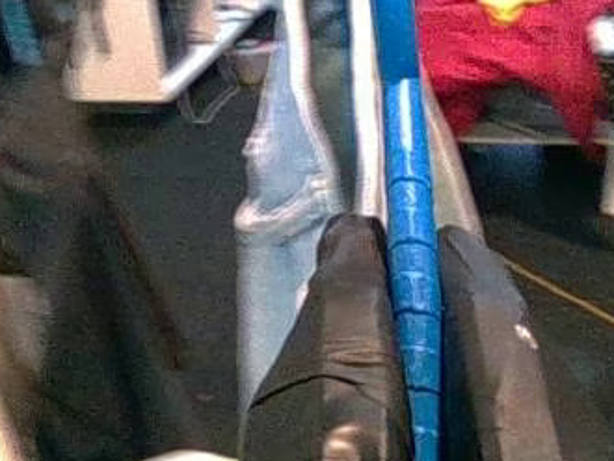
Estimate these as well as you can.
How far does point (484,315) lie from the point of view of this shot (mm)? That's 78 mm.
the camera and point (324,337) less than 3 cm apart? no
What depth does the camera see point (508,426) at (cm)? 6.6 cm.
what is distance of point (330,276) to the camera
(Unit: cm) 8.2 cm from the camera.
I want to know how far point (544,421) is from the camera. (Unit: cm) Looks like 6.7 cm.
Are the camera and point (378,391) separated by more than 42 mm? yes
